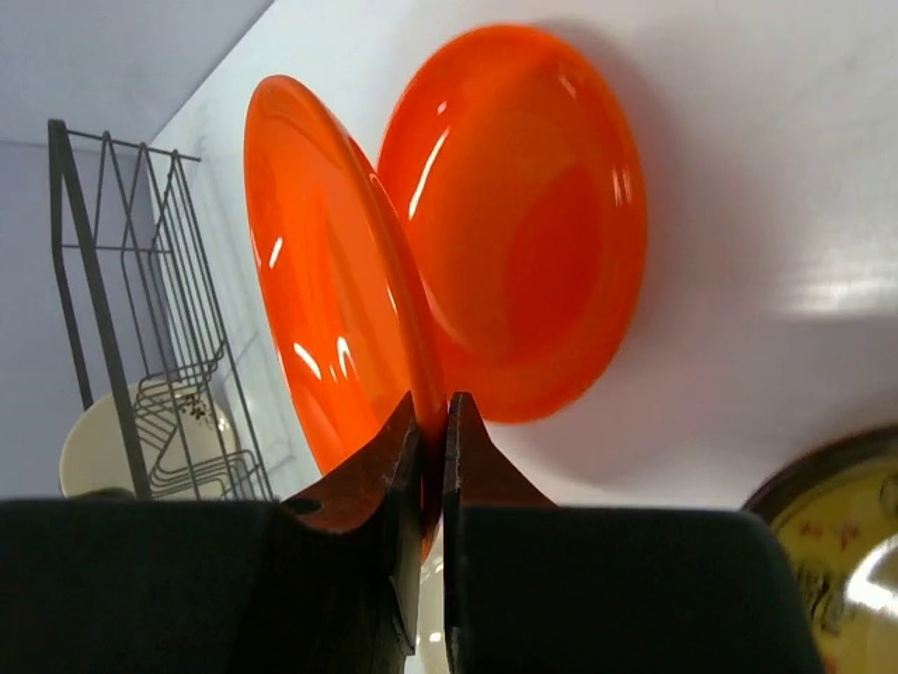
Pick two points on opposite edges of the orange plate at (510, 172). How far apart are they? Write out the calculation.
Physical span ≈ 14.3 cm
Opposite edges: (466, 34), (581, 393)
Span in the image = sqrt((581 - 466)^2 + (393 - 34)^2) = 377 px
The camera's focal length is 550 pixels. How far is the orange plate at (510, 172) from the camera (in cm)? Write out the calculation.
Depth = focal length * physical span / span in the image = 550 * 14.3 / 377 = 20.9 cm
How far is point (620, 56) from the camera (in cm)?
17.8
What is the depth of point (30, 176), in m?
0.665
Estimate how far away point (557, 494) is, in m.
0.226
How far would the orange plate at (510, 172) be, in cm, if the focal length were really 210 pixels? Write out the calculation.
Depth = focal length * physical span / span in the image = 210 * 14.3 / 377 = 8.0 cm
